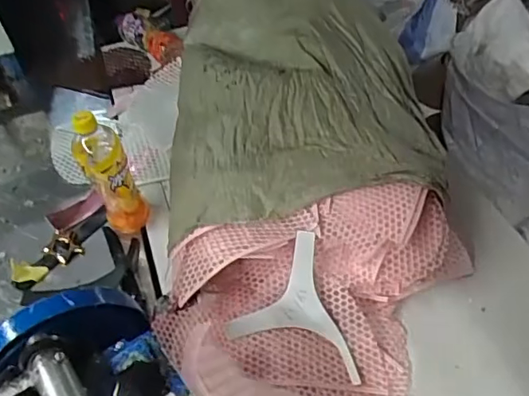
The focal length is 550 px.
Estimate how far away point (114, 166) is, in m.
0.788
